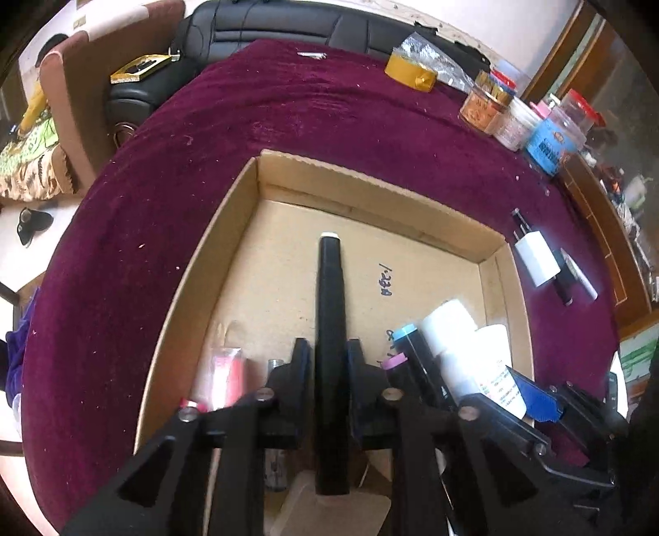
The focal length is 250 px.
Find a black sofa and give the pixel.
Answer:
(268,24)

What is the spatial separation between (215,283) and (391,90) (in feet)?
1.409

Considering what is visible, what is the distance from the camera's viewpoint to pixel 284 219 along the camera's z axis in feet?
0.546

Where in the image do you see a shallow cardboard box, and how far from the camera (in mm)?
(370, 181), 154 mm

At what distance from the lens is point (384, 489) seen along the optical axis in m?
0.100

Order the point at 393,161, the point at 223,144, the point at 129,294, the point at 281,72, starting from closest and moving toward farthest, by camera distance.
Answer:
the point at 129,294 → the point at 223,144 → the point at 393,161 → the point at 281,72

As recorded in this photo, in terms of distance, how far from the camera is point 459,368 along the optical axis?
111 mm

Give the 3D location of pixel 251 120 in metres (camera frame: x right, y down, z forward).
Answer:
(-0.076, -0.158, 0.213)

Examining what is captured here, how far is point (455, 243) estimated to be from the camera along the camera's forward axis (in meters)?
0.181

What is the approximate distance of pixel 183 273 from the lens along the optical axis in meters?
0.135

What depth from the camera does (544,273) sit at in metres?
0.196

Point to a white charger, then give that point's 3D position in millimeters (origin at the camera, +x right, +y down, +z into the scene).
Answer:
(535, 256), at (225, -22, 204)

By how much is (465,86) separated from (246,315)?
4.493ft

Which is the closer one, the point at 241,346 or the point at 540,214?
the point at 241,346

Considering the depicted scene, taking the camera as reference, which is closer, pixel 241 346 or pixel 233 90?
pixel 241 346

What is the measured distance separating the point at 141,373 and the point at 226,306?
0.065 metres

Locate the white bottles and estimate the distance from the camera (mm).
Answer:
[448,330], 123 mm

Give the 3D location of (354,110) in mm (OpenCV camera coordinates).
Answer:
(35, -211, 271)

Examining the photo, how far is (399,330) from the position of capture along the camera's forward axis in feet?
0.442

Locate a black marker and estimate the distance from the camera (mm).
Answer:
[329, 313], 124 mm

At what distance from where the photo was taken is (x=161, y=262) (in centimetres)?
13.3

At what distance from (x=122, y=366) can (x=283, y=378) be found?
0.099 meters
